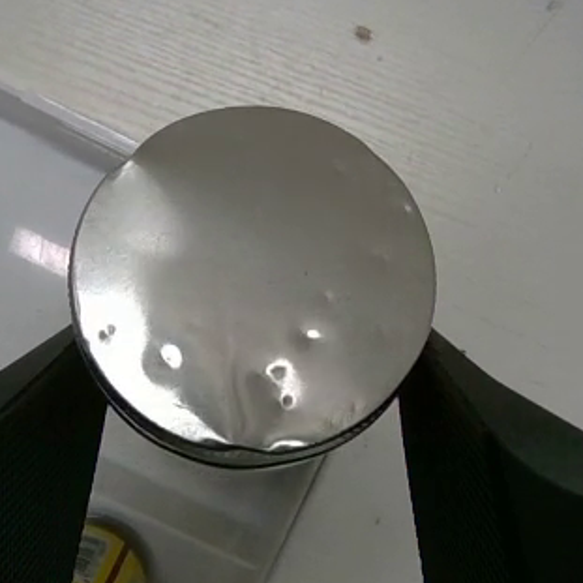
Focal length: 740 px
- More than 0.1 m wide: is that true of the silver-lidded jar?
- no
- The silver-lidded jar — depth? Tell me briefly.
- Roughly 0.116 m from the viewpoint.
